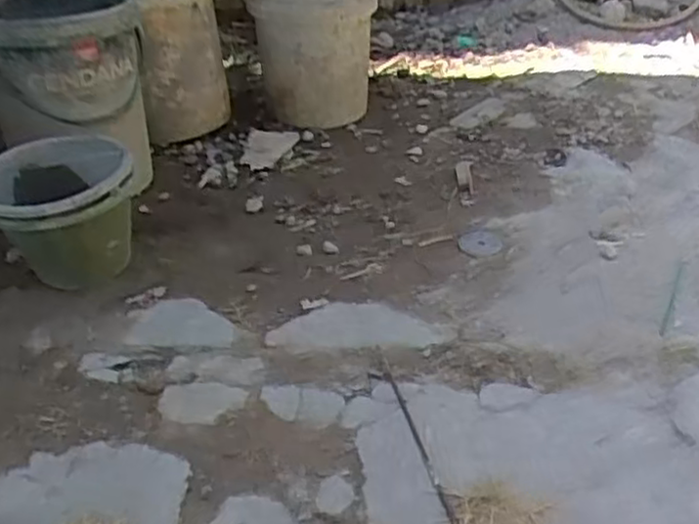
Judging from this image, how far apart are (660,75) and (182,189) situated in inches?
51.42

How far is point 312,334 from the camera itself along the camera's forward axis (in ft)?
3.661

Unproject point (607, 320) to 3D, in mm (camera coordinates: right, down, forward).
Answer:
(403, 91, 1133)

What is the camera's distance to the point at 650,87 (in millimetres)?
1883

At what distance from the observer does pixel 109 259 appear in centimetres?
120.6

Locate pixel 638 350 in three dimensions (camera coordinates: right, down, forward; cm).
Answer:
(42.6, 13.0, 106.5)

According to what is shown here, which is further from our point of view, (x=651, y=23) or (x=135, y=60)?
(x=651, y=23)

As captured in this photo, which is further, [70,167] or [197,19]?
[197,19]

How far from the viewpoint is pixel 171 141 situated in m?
1.574

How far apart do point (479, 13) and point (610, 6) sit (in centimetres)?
41.0

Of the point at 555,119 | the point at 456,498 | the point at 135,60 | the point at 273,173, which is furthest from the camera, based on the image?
the point at 555,119

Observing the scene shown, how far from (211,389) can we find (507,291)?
0.506m

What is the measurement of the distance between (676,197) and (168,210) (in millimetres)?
983

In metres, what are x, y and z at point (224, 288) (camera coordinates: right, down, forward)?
(-0.207, 0.045, 1.235)

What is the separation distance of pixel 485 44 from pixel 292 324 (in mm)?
1302

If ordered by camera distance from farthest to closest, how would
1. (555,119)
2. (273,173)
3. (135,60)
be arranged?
(555,119) → (273,173) → (135,60)

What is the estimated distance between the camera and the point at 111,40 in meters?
1.289

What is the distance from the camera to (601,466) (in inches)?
34.55

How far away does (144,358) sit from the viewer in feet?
3.491

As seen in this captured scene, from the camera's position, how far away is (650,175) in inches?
59.03

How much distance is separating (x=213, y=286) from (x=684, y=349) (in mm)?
747

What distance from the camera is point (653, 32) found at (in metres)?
2.165

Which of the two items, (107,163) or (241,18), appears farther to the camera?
(241,18)
